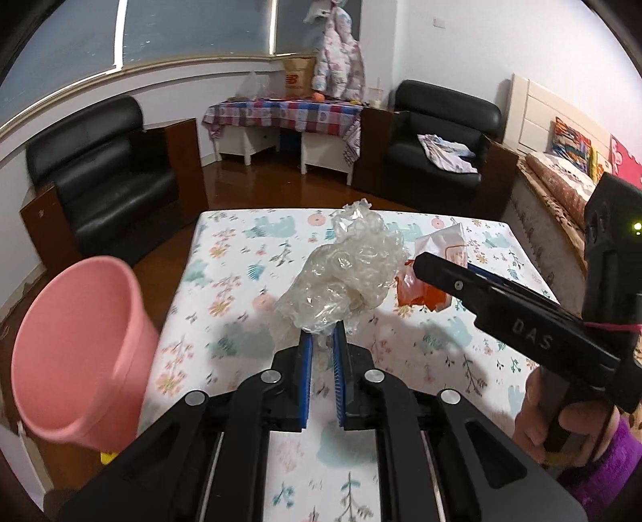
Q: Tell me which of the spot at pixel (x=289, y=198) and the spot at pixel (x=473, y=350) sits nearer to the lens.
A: spot at pixel (x=473, y=350)
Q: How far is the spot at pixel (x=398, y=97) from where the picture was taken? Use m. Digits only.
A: 1.47
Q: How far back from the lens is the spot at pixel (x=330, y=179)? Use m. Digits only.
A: 1.66
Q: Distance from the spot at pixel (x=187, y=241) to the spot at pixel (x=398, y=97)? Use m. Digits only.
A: 1.69
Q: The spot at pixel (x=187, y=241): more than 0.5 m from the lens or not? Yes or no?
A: yes
